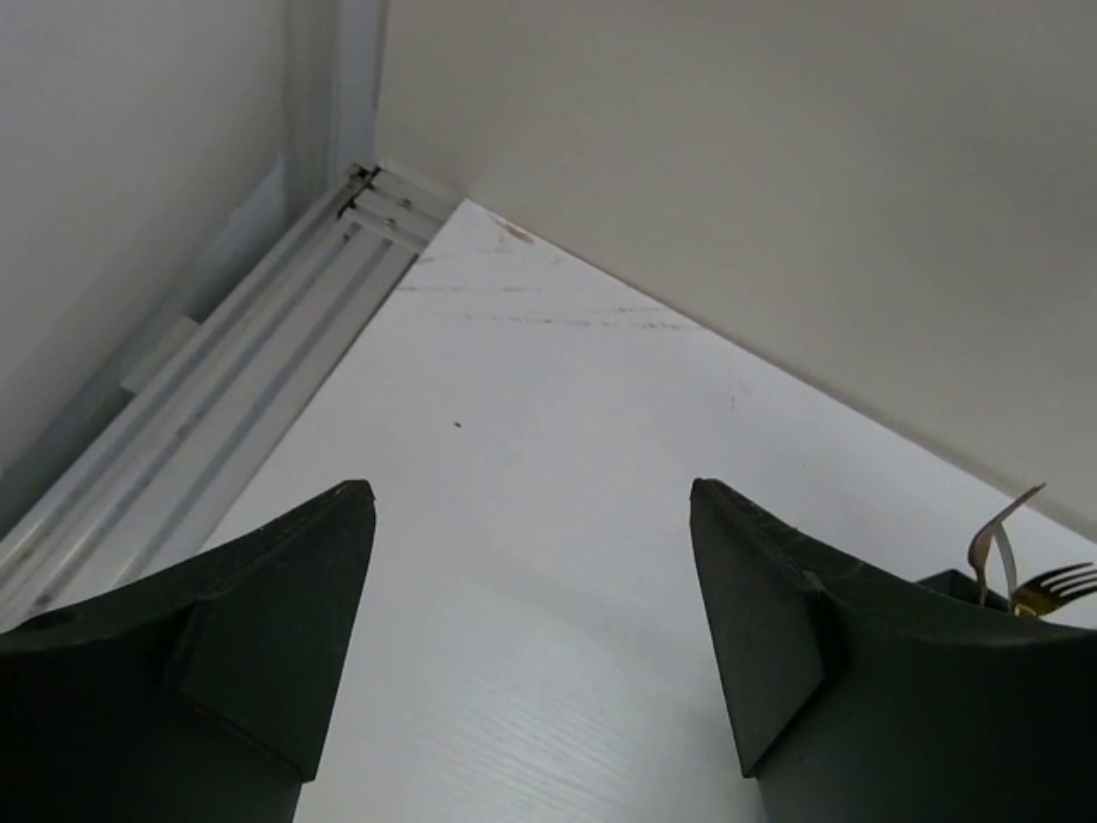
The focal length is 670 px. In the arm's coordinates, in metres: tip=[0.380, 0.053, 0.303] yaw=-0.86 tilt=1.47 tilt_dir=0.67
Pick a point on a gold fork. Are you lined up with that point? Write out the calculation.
Gold fork: at (1068, 583)
Going straight down, the gripper lands at: (378, 712)
Gap right in the image: about 0.338 m
Gap up in the image: about 0.051 m
Image right, in the arm's axes = (cos(yaw), sin(yaw)) = (cos(-0.86), sin(-0.86)) = (0.652, -0.758)
Image up, in the arm's axes = (-sin(yaw), cos(yaw)) = (0.758, 0.652)
Move = gap right * image right + gap up * image up = 0.338 * (0.652, -0.758) + 0.051 * (0.758, 0.652) = (0.259, -0.223) m
Goal = tip + move = (0.380, 0.053) + (0.259, -0.223) = (0.639, -0.170) m
Length of the move = sqrt(0.259^2 + (-0.223)^2) = 0.342 m
Lined up (within 0.02 m)? 0.342 >= 0.02, so no
